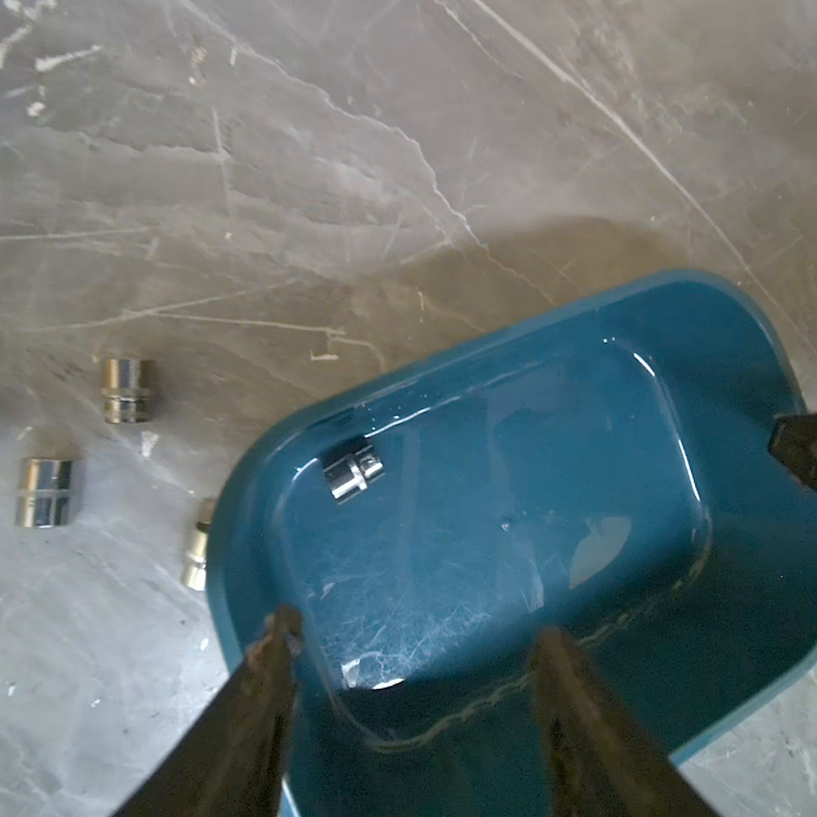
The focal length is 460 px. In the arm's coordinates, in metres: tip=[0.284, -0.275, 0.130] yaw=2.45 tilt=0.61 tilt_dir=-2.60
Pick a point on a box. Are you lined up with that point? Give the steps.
Box: pixel (487, 504)
Where the gripper would land if lowered vertically: (349, 540)
Gap right in the image ≈ 0.067 m
Gap up in the image ≈ 0.013 m
Image right, in the arm's axes = (cos(yaw), sin(yaw)) = (cos(2.45), sin(2.45)) = (-0.770, 0.638)
Image up, in the arm's axes = (-sin(yaw), cos(yaw)) = (-0.638, -0.770)
Move = gap right · image right + gap up · image up = 0.067 · (-0.770, 0.638) + 0.013 · (-0.638, -0.770) = (-0.060, 0.033) m
Goal = tip + move = (0.284, -0.275) + (-0.060, 0.033) = (0.224, -0.242) m
Length of the move = √((-0.060)² + 0.033²) = 0.068 m
Lined up (within 0.02 m)? 0.068 ≥ 0.02, so no
